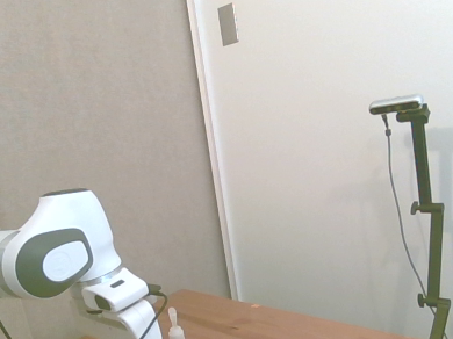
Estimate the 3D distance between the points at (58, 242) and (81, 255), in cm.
4.0
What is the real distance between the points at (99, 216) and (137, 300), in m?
0.135
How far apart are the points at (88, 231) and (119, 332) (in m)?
0.162
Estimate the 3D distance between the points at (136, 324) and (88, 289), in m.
0.088
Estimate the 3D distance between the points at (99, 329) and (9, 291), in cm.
17.5
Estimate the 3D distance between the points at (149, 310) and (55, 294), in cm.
13.4
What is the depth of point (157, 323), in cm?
68.9
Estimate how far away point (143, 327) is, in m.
0.671
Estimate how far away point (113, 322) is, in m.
0.709
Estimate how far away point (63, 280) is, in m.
0.604
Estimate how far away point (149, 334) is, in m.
0.677
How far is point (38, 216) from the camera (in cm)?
62.4
